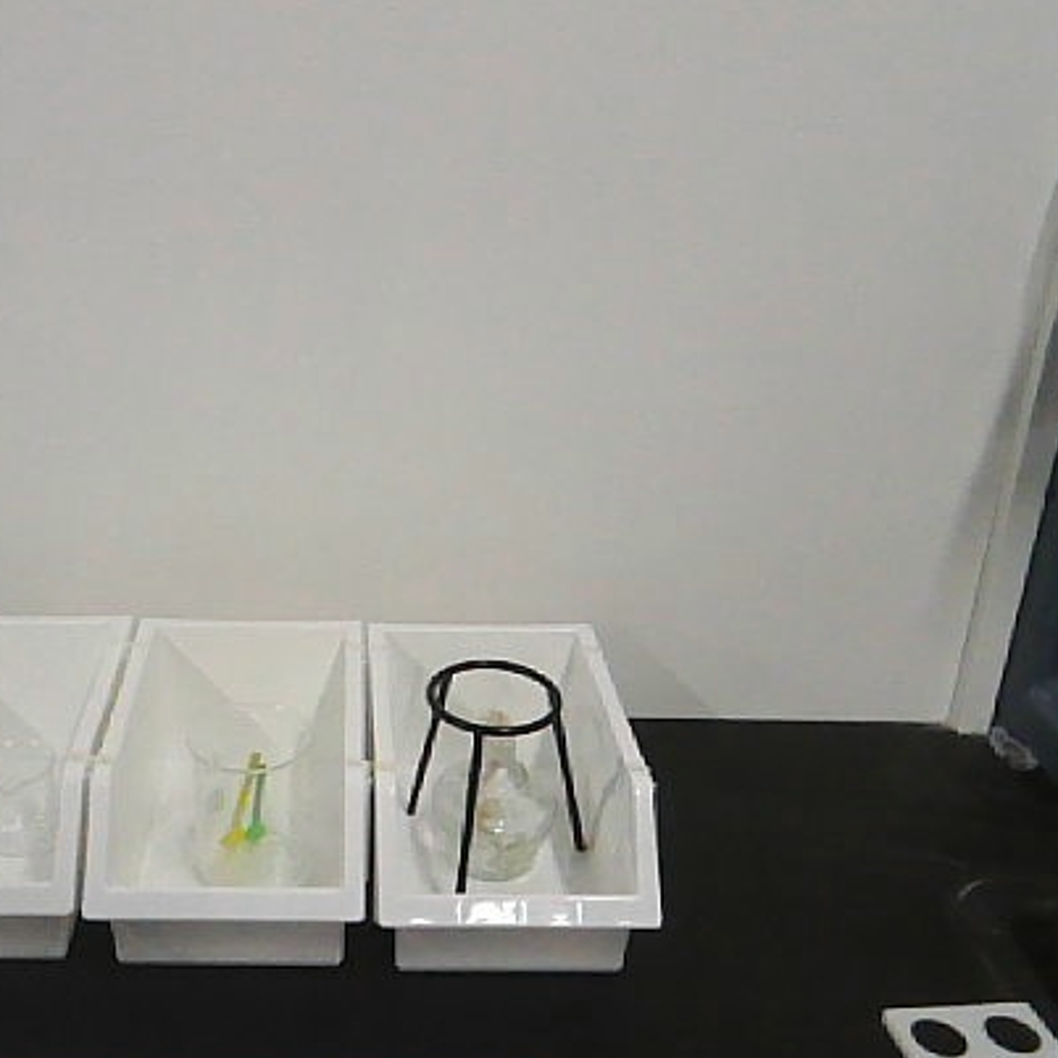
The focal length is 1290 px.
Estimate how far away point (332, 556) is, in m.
0.94
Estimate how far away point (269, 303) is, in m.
0.87
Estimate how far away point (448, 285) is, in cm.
85.8
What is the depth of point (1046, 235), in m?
0.84
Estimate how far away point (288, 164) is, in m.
0.83
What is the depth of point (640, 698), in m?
0.98
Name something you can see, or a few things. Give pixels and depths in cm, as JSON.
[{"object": "black metal tripod stand", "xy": [514, 664], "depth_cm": 88.2}, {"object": "round glass flask", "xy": [514, 775], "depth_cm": 80.8}, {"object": "yellow plastic spatula", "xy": [238, 832], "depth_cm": 82.3}, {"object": "glass beaker with spatulas", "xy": [243, 825], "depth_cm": 81.9}, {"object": "green plastic spatula", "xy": [256, 830], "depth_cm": 83.0}]
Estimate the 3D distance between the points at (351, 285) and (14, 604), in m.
0.34
